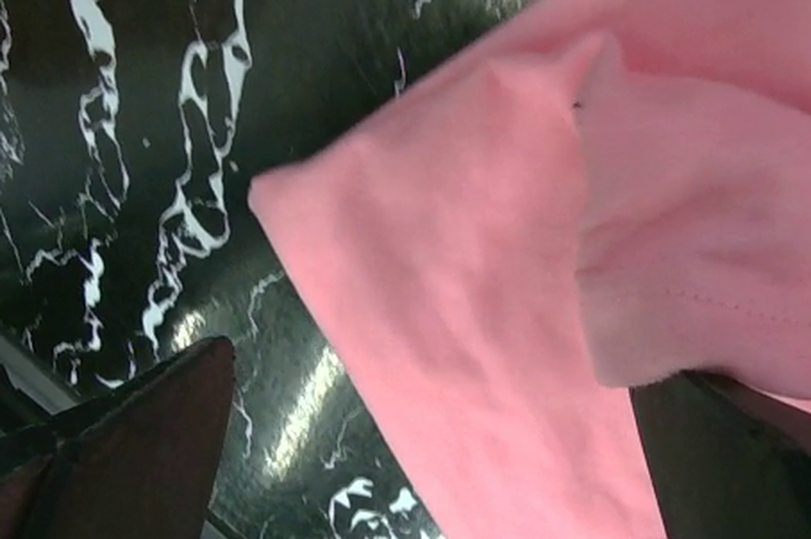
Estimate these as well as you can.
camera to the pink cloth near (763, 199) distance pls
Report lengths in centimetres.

The estimated depth of the pink cloth from the camera is 12.7 cm.

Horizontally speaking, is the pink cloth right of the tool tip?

yes

